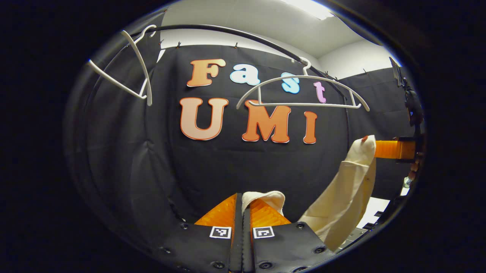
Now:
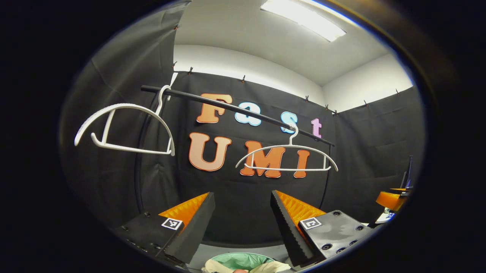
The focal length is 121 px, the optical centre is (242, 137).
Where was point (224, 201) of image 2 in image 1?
[227, 176]
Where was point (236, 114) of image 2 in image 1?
[231, 75]
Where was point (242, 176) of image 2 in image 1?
[245, 142]
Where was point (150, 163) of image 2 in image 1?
[137, 140]
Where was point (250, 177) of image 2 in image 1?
[254, 143]
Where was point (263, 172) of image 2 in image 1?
[269, 136]
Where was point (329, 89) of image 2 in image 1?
[326, 61]
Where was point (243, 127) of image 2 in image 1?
[241, 88]
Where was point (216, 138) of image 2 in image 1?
[211, 100]
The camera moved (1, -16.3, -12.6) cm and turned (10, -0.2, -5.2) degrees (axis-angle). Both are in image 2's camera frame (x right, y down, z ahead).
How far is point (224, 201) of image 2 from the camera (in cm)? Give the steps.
In image 1: (227, 176)
Lens distortion: too large to triangulate
Depth by eye ~ 81.3 cm
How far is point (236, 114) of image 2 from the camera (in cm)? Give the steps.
In image 1: (231, 75)
Lens distortion: too large to triangulate
Depth by eye ~ 102.3 cm
